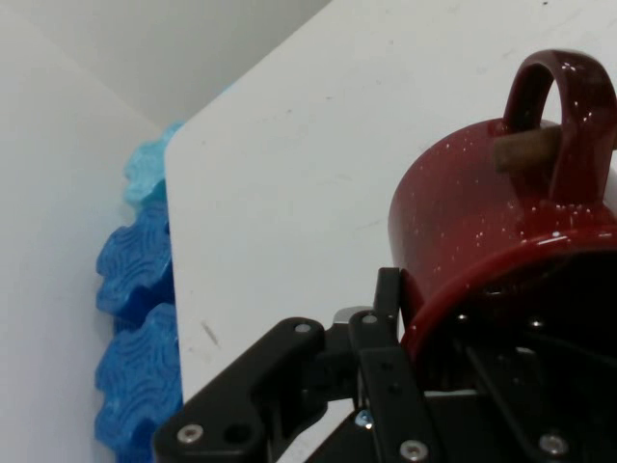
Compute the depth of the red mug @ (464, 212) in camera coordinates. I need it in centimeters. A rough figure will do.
17 cm
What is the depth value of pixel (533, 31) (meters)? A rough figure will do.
0.41 m
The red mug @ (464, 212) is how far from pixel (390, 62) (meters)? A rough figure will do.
0.35 m
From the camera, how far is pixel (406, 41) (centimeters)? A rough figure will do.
49 cm
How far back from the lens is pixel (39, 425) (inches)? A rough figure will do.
20 in
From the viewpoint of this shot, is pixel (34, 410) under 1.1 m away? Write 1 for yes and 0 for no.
1
